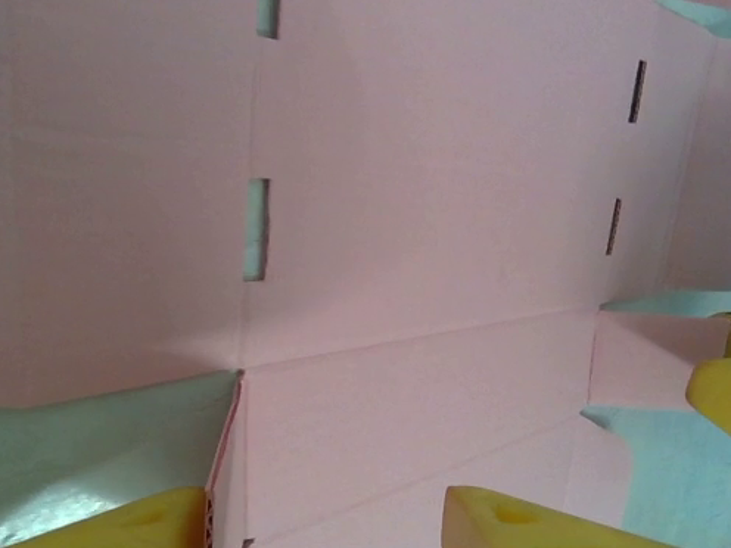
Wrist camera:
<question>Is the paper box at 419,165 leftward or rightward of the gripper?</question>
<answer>right</answer>
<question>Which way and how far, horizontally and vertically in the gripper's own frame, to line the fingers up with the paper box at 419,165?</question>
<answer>23 millimeters right / 40 millimeters up</answer>
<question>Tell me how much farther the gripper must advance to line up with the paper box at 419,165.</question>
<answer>71 millimeters</answer>
